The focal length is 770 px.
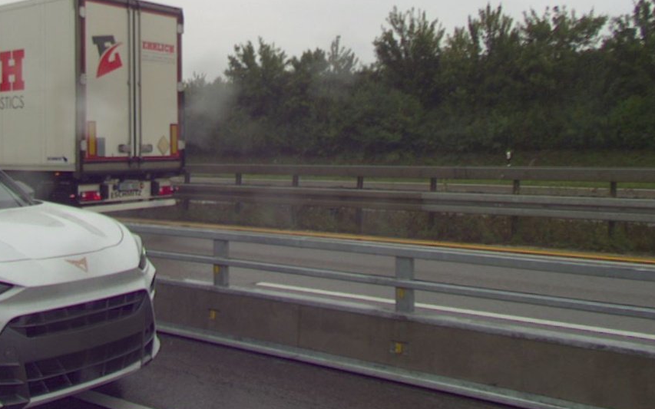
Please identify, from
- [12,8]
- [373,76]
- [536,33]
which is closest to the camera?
[12,8]

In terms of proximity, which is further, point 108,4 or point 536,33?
point 536,33

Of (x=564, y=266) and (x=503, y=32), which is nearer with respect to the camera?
(x=564, y=266)

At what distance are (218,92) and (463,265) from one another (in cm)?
492

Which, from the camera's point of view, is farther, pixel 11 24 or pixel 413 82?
pixel 413 82

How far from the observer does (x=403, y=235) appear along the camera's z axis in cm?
1354

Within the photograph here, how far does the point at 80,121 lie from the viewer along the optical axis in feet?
38.0

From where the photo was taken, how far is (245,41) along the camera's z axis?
12.8 m

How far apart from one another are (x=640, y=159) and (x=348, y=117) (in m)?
13.8

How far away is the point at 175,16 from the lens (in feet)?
37.5

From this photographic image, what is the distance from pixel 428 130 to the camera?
40.5 metres

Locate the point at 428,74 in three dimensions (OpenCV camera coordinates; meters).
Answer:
(5.00, -6.54, 40.94)

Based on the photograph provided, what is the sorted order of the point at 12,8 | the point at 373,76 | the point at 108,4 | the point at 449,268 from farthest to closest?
1. the point at 373,76
2. the point at 12,8
3. the point at 108,4
4. the point at 449,268

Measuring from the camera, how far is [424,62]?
41.3 m

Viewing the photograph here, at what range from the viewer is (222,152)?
12713 millimetres

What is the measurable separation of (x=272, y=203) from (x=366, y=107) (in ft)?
88.5

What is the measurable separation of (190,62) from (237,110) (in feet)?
4.84

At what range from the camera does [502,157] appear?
38.4m

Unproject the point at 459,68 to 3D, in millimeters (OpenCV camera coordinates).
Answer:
(6311, -6565, 39418)

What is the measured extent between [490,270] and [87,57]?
6.49m

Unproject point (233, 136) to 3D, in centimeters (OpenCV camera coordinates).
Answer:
(-160, -112, 1302)

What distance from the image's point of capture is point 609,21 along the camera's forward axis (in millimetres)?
36909

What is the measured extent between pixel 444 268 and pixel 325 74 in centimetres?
3641
